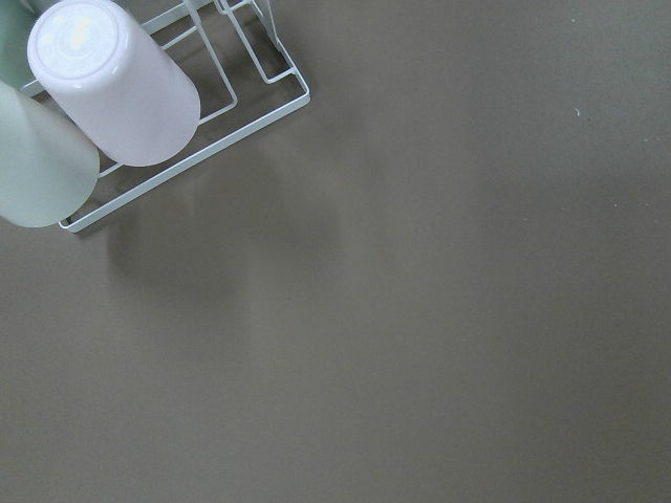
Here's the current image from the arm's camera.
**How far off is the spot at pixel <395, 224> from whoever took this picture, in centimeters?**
39.7

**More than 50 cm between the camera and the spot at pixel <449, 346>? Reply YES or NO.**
NO

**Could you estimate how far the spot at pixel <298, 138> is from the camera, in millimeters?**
413

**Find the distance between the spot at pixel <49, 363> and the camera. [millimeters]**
382

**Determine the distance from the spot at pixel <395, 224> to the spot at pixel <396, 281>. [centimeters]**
4.6

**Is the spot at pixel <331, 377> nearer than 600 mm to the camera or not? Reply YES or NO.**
YES

